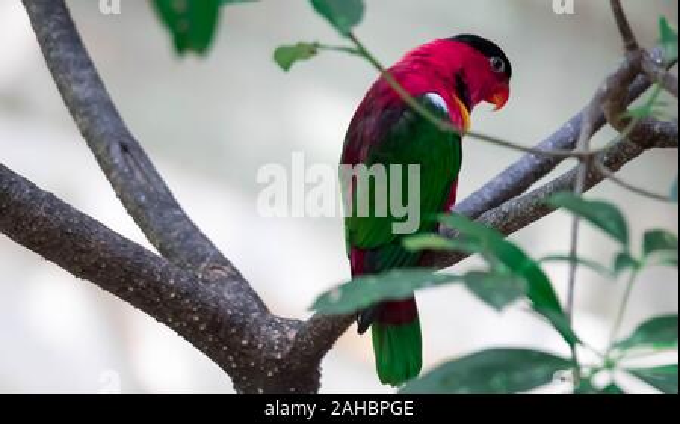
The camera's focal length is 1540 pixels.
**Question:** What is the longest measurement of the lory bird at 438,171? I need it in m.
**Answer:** My estimate is 0.30 m.

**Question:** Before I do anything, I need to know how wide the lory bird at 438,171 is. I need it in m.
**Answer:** I'd estimate 0.10 m.

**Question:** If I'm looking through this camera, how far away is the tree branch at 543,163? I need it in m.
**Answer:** I'd estimate 1.35 m.

